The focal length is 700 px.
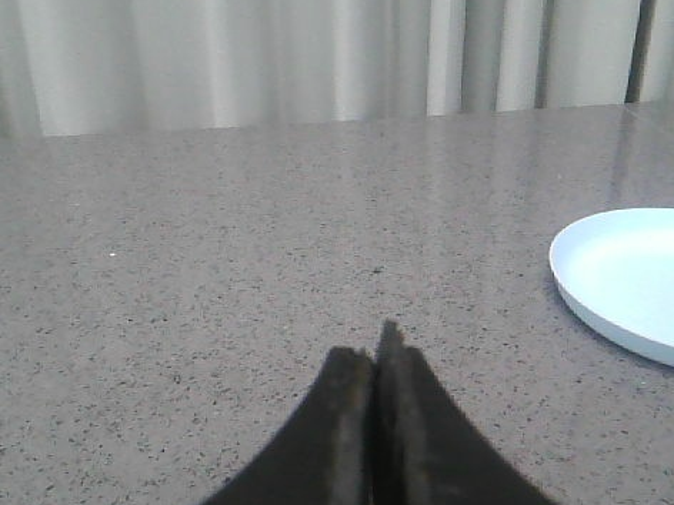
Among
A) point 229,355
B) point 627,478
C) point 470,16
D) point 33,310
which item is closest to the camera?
point 627,478

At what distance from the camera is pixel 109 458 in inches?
13.19

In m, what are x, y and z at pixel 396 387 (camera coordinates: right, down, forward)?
(0.009, 0.020, 0.103)

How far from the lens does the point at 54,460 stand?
1.102ft

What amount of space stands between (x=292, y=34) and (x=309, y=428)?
2.318ft

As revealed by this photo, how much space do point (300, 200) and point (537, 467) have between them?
0.327m

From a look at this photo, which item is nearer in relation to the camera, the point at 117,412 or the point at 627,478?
the point at 627,478

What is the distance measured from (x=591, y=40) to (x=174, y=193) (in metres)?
0.503

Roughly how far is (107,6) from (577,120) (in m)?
0.503

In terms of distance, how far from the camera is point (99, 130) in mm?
752

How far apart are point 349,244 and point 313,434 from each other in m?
0.424

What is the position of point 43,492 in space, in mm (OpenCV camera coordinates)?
(-128, 105, 319)

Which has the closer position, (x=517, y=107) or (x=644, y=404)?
(x=644, y=404)

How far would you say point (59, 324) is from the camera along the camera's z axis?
17.14 inches

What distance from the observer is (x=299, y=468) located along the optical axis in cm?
8.0

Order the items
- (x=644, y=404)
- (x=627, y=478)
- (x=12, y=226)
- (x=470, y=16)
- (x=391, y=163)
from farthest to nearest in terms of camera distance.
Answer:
(x=470, y=16), (x=391, y=163), (x=12, y=226), (x=644, y=404), (x=627, y=478)

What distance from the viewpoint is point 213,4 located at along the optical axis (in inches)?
27.65

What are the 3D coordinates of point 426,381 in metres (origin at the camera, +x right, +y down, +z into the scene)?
(0.013, 0.019, 0.105)

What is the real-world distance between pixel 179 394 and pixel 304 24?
1.598 ft

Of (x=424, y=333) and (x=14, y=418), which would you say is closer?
(x=14, y=418)

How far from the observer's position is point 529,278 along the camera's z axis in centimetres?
46.2

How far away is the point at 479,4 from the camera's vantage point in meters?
0.754

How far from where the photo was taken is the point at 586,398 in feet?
1.169
